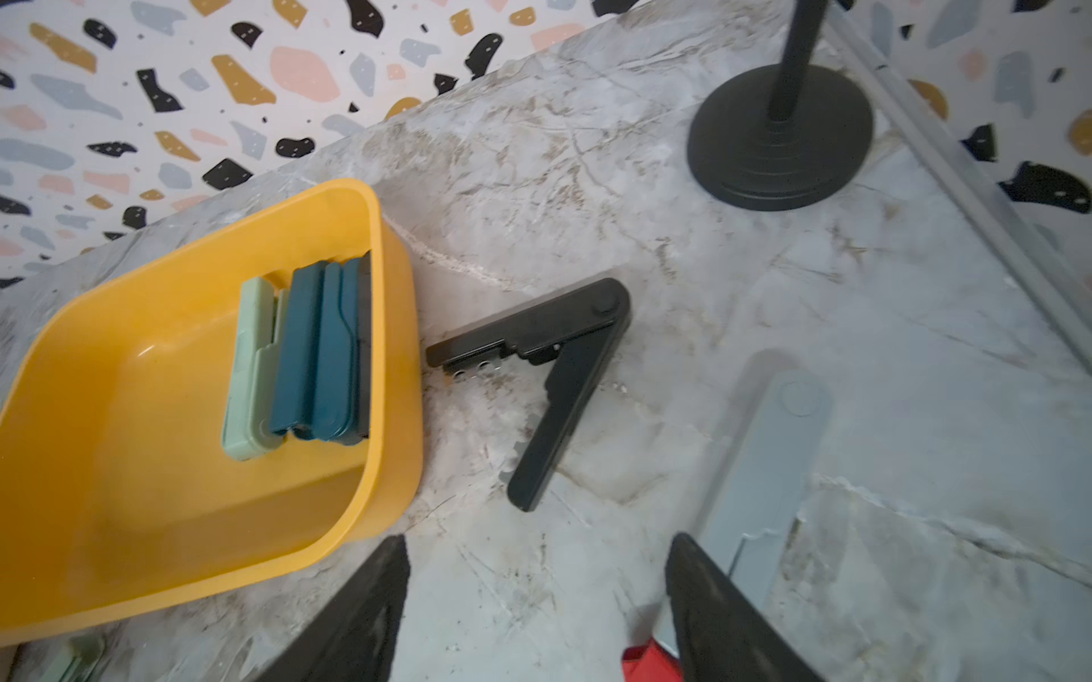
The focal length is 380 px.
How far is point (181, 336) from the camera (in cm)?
37.7
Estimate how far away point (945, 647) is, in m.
0.16
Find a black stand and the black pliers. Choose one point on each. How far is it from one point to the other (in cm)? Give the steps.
Black stand: pixel (780, 135), depth ≈ 25.5 cm
Black pliers: pixel (561, 369), depth ≈ 23.7 cm
Difference across the image ≈ 20.6 cm
Depth difference = 25.5 - 23.7 = 1.8 cm
Distance = √(difference across the image² + depth difference²) = √(20.6² + 1.8²) = 20.7 cm
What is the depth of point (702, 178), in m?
0.27
